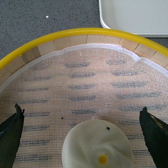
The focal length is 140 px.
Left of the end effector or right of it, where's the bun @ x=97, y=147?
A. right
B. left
A. right

